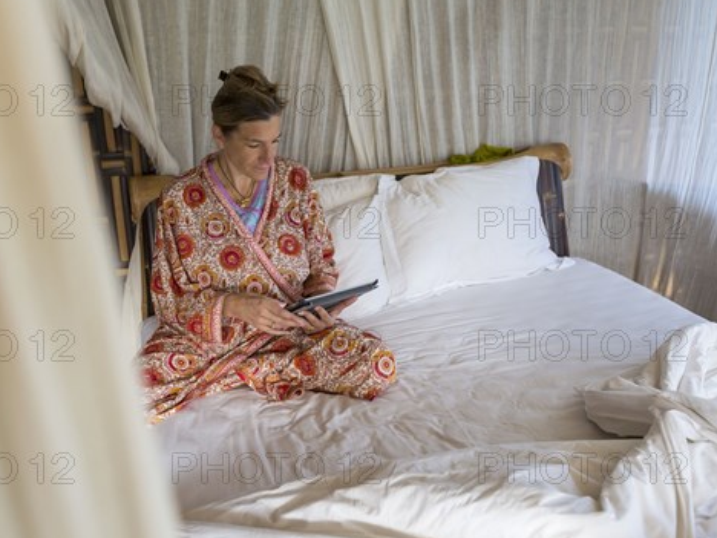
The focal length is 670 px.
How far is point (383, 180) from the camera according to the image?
2583 mm

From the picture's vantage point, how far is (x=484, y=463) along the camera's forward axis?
4.23ft

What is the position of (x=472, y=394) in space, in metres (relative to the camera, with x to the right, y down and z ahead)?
(0.30, 0.33, 1.81)

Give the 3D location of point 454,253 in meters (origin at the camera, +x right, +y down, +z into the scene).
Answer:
(0.35, -0.06, 2.52)

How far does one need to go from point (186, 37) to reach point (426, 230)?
1.11m

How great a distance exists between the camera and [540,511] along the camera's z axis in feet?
3.56

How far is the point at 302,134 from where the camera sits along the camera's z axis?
2.67 m

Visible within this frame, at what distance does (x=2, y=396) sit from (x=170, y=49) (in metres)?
2.35

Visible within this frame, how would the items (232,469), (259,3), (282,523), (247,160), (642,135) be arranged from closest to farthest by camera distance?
1. (282,523)
2. (232,469)
3. (247,160)
4. (259,3)
5. (642,135)

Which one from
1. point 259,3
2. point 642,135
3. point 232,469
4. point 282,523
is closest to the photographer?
point 282,523

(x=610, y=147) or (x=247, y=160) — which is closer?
(x=247, y=160)

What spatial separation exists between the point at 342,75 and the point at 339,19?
205 mm

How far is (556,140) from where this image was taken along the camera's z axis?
2949mm

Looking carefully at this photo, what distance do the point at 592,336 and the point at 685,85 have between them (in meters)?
1.35

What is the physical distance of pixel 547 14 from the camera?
274cm

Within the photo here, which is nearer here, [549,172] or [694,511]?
[694,511]

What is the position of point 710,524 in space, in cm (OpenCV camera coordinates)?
(58, 42, 115)

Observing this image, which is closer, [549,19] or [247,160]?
[247,160]

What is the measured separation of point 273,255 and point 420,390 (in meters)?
0.57

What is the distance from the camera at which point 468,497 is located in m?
1.13

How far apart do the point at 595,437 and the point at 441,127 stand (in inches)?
61.4

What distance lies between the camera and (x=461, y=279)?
255cm

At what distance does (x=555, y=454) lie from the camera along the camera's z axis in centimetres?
132
